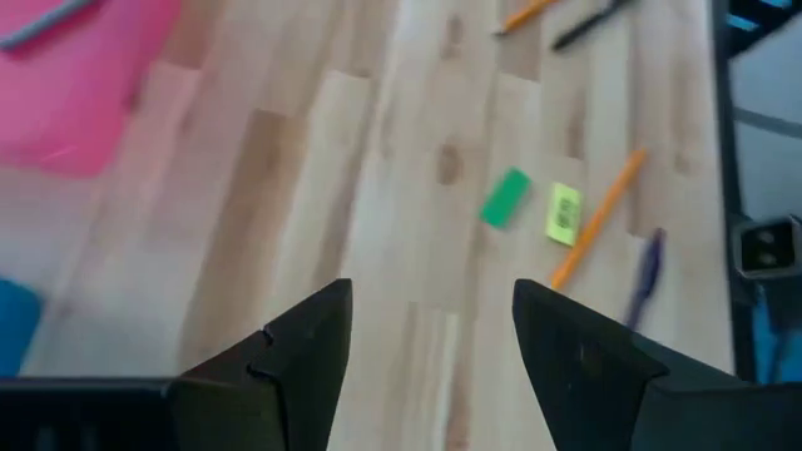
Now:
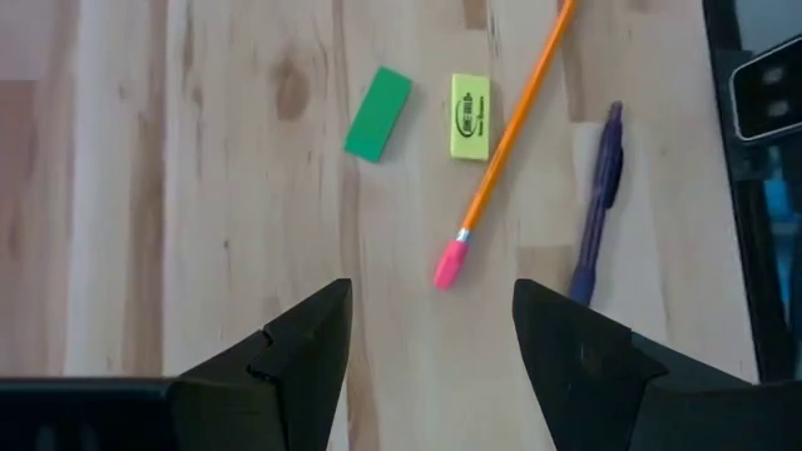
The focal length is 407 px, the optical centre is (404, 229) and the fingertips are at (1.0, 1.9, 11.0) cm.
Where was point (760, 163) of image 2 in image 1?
[751, 294]
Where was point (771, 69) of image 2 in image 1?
[764, 232]
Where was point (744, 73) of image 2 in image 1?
[748, 232]
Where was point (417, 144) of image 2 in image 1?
[527, 223]
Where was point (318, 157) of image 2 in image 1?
[460, 214]
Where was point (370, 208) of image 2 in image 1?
[490, 259]
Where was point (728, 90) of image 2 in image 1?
[736, 240]
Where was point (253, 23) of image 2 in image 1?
[433, 116]
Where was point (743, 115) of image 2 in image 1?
[745, 259]
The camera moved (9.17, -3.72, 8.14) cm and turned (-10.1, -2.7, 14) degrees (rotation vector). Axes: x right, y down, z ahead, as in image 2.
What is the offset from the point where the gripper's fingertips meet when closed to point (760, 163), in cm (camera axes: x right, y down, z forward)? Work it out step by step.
Same point in image 1: (751, 294)
Lens distortion: small
Without the rotation = (751, 294) rotated by (10.1, 2.7, -14) degrees = (784, 131)
Shift in y = 131 - 163 = -32 px
Pixels from centre = 131 - 229 = -98 px
Depth = (focal length * move down - pixels from centre * move ahead) / shift = (407 * (-3.72) - (-98) * 8.14) / (-32) = (-1514.04 - (-797.72)) / (-32) = -716.32 / (-32) = 22.4 cm
Right of the camera ≈ 19.9 cm
Down from the camera ≈ -3.6 cm
From the fingertips = (right, down, depth) - fingertips = (19.9, -3.6, 22.4) - (1.0, 1.9, 11.0) = (18.9, -5.5, 11.4) cm
Is that point where the fingertips would close? no
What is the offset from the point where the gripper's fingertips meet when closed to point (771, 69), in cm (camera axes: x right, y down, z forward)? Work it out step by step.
Same point in image 1: (764, 232)
Lens distortion: small, but the shift is too small to rely on once the turn is undone
Depth by eye ≈ 21.0 cm
Right of the camera ≈ 19.2 cm
Down from the camera ≈ -8.3 cm
From the fingertips = (right, down, depth) - fingertips = (19.2, -8.3, 21.0) - (1.0, 1.9, 11.0) = (18.2, -10.2, 10.0) cm
Is that point where the fingertips would close? no
